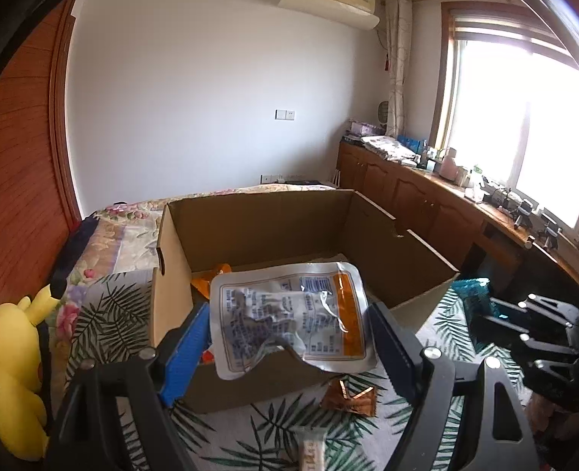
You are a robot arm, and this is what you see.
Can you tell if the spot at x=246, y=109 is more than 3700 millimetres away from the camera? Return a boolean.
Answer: False
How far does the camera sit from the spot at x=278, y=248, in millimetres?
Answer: Close to 392 millimetres.
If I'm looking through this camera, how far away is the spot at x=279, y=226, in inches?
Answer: 14.6 inches, roughly.
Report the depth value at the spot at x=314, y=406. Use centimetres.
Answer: Around 19.8 centimetres.
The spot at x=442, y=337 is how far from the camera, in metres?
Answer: 0.278 metres.
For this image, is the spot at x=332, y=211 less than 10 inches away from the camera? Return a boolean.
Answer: False
